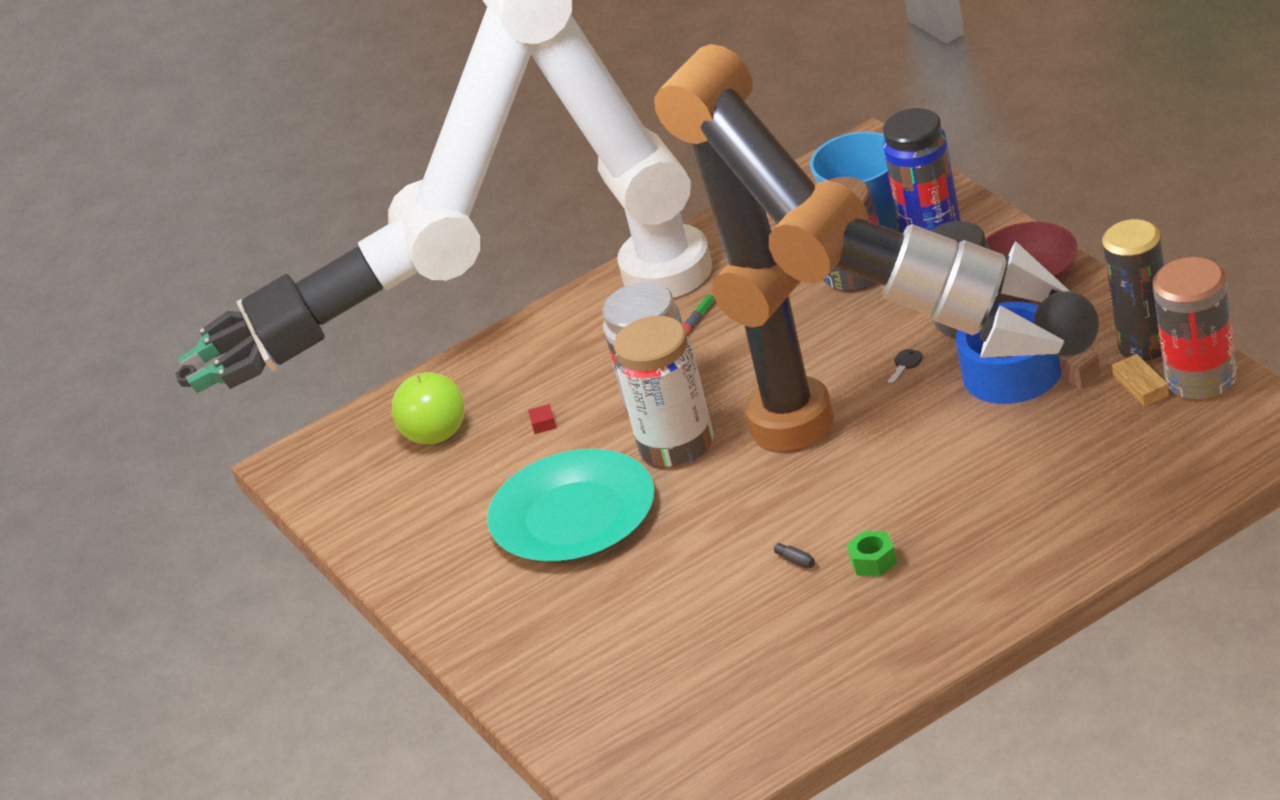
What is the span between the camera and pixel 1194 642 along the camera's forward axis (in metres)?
4.149

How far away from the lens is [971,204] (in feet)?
11.166

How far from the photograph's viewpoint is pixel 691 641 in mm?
2968

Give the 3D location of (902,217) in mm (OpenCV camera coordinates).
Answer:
(262, -182, 3330)

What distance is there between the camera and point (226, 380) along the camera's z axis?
324.2 centimetres

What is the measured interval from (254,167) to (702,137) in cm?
261.4

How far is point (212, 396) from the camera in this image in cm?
498.3

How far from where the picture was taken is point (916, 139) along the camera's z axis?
3263mm

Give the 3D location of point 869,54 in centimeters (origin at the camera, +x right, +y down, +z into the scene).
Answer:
(36.8, -55.4, 535.4)

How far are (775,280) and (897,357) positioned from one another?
9.10 inches

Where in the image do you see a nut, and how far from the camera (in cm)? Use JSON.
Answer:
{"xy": [865, 556], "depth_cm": 297.9}

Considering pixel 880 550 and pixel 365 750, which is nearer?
pixel 880 550

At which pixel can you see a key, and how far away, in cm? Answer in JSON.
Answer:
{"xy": [905, 362], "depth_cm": 321.5}

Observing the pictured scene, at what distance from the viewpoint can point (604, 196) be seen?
204.30 inches

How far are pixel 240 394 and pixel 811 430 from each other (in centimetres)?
198.5

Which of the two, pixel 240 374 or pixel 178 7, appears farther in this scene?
pixel 178 7

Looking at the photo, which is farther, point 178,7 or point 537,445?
point 178,7

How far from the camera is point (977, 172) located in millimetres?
5037

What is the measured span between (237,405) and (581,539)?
6.331ft
